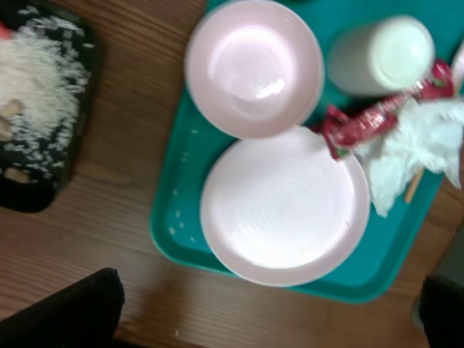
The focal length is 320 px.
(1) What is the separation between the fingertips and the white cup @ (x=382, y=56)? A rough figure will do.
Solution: 22 centimeters
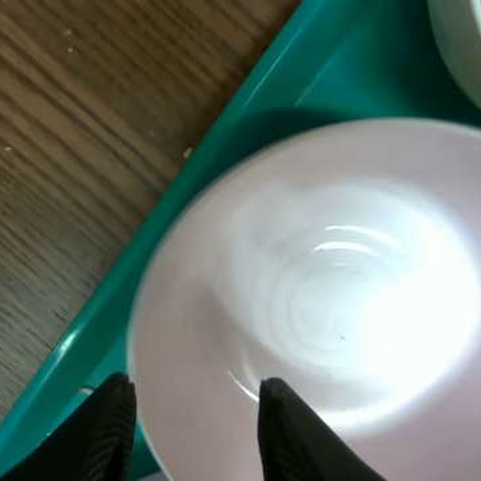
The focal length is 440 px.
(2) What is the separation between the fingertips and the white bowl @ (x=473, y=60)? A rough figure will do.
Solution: 10 centimeters
